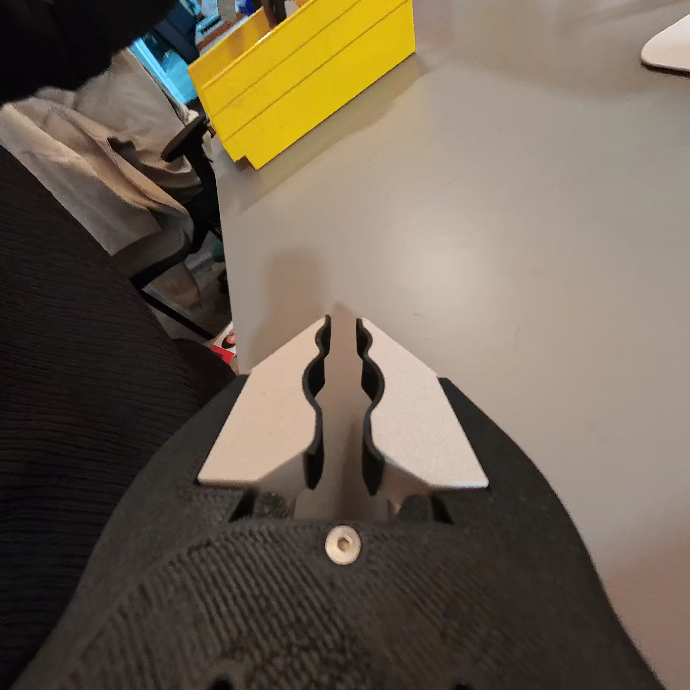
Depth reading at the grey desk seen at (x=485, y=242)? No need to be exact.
0.20 metres

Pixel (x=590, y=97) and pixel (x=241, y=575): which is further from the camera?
pixel (x=590, y=97)

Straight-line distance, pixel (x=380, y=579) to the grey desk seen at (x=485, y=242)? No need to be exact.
0.21 metres

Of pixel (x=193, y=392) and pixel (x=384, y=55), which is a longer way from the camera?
pixel (x=384, y=55)

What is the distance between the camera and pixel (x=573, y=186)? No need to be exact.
0.19 metres

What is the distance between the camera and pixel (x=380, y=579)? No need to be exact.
0.05 metres

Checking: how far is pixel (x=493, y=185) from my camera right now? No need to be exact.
0.22 metres

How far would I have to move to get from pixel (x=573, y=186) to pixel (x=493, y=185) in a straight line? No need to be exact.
0.05 metres

